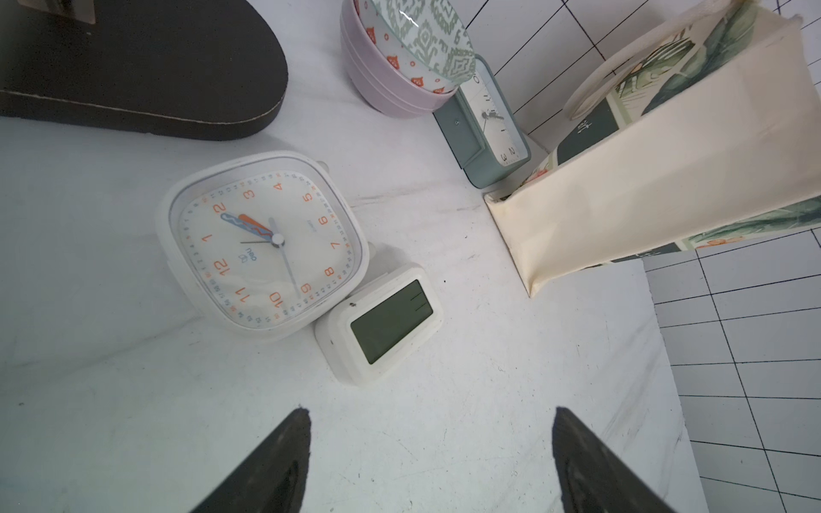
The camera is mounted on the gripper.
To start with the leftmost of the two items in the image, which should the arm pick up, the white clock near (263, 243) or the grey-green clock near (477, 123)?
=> The white clock.
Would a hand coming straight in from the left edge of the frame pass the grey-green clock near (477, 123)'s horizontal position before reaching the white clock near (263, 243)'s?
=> No.
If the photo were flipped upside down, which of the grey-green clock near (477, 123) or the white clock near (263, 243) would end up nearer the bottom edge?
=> The grey-green clock.
